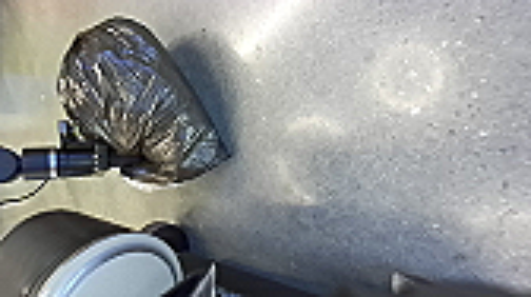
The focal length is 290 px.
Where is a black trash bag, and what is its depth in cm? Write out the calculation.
Position in the image: (134, 109)
Edges: (85, 33), (179, 179)
Apparent size = √((179 − 85)² + (179 − 33)²) = 174 px
True size ≈ 29.1 cm
Distance from the camera = focal length × true size ÷ apparent size = 290 × 29.1 ÷ 174 = 48.5 cm
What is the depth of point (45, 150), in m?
0.49
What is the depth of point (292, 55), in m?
0.46
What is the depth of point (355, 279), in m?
0.45
